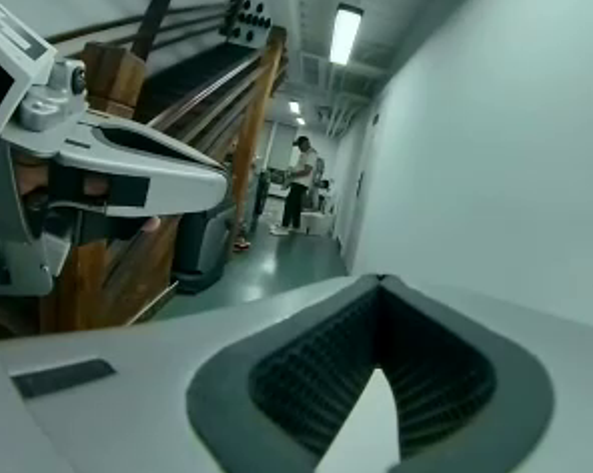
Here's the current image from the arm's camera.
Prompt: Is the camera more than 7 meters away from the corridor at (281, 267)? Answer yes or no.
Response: No.

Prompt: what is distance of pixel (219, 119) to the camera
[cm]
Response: 212.1 centimeters.

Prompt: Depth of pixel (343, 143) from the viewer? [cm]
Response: 372.0 centimeters.

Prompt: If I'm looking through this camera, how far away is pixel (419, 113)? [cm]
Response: 162.5 centimeters.

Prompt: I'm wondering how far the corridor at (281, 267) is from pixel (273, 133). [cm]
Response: 175.8 centimeters.

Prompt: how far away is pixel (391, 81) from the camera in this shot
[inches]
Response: 101.8 inches.

